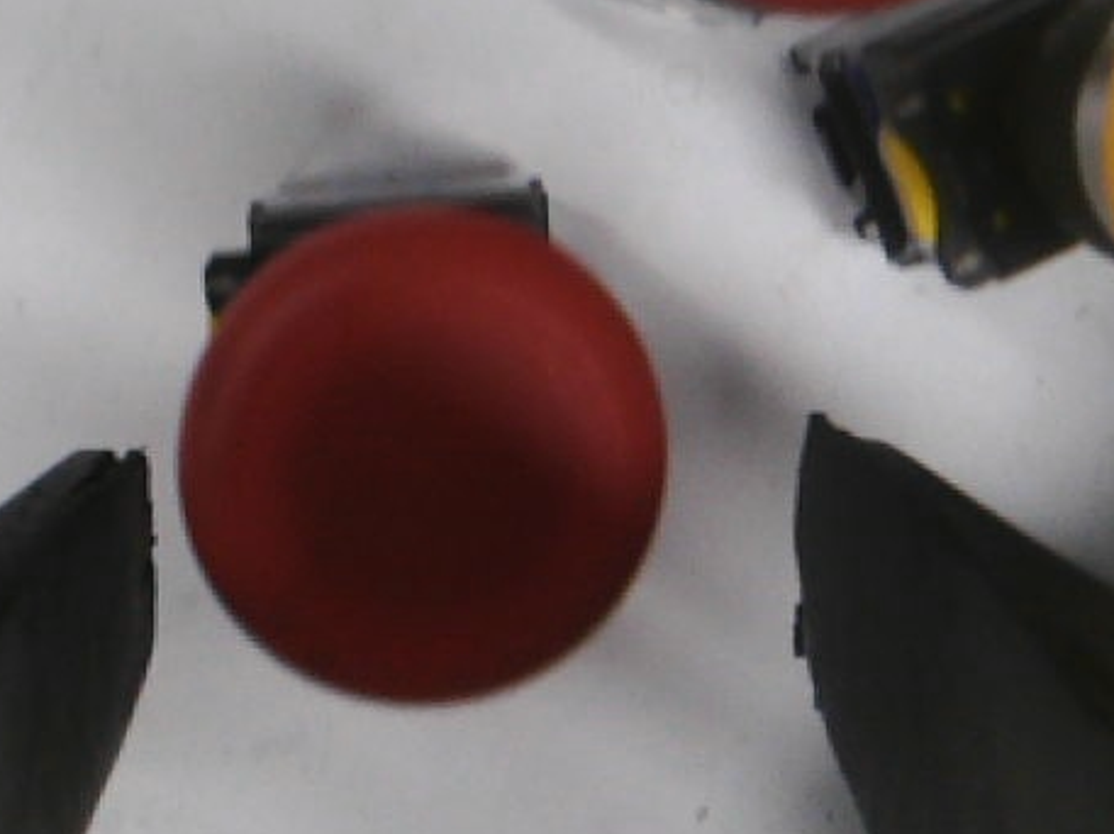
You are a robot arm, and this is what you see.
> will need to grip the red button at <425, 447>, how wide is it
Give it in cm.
3.8 cm
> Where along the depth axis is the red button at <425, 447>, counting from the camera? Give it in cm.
9.1 cm
